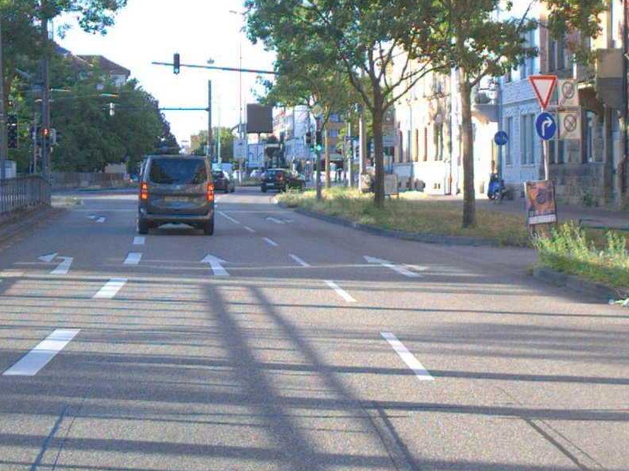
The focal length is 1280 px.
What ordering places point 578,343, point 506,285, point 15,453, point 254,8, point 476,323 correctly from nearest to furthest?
point 15,453 < point 578,343 < point 476,323 < point 506,285 < point 254,8

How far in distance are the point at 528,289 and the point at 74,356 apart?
8.71 metres

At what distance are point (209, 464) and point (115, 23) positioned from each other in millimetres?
37220

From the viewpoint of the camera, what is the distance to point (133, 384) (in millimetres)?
9442

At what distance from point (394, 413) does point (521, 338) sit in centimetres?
431

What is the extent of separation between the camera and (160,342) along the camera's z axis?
11703mm

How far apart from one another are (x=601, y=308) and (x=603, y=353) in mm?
4102

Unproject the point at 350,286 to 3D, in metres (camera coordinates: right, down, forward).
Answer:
(0.49, 0.68, 17.94)

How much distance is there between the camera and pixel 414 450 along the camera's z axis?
7303 millimetres

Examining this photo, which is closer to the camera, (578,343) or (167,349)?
(167,349)

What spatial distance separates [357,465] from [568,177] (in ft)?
143

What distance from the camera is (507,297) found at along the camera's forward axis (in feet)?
54.8

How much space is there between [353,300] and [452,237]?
13.4 metres

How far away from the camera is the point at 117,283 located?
58.3ft

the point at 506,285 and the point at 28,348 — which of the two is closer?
the point at 28,348

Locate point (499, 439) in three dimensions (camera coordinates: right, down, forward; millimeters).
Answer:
(1102, 1158, 7751)

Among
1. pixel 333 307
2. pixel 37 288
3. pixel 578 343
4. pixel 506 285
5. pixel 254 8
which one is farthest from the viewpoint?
pixel 254 8

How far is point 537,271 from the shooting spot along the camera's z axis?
20432mm

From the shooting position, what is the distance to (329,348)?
37.8ft

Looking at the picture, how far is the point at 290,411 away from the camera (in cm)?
852

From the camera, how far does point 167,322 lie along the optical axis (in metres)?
13.2

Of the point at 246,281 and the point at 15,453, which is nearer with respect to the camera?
the point at 15,453

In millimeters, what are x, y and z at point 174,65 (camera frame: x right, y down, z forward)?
(-5805, -6750, 52416)
